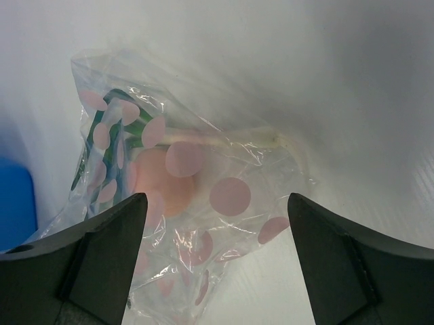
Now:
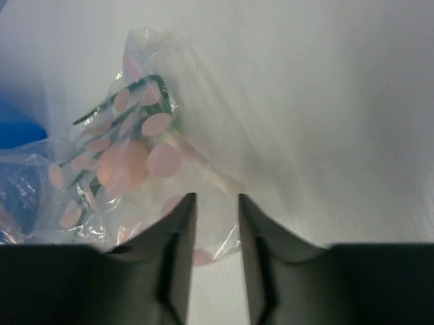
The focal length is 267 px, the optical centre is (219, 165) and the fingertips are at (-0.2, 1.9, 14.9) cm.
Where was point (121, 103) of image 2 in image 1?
[101, 138]
